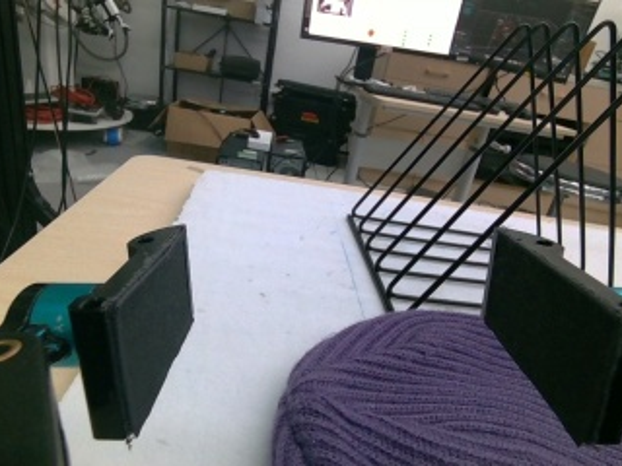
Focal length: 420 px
Depth reading at point <185, 193>? Tell me briefly.
That's 41.9cm.
I need to know if point <197, 193> is closer than 20cm to the camera.
no
Is the separation between point <282, 280> and the camera under 67cm?
yes
